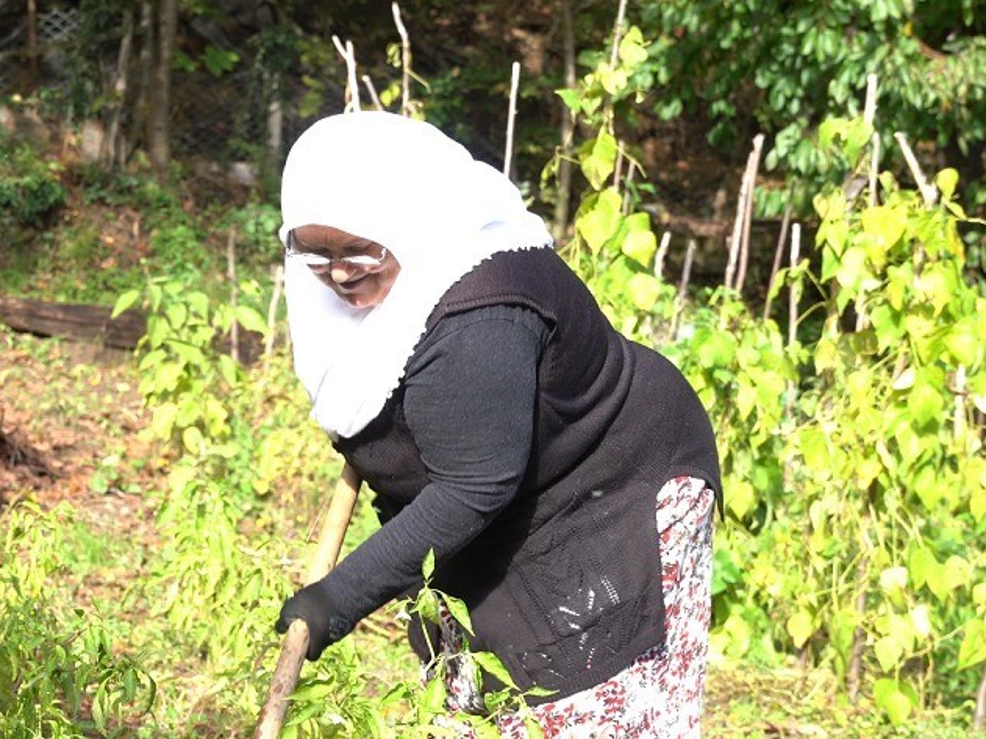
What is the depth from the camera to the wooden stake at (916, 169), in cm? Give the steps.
Edges: (896, 132), (936, 204)
Real size parallel to the image plane ≈ 22.4 cm
Apparent size = sqrt((936 - 896)^2 + (204 - 132)^2) = 82 px
Focal length ≈ 1600 px
Distance = focal length * real size / apparent size = 1600 * 22.4 / 82 = 437.1 cm
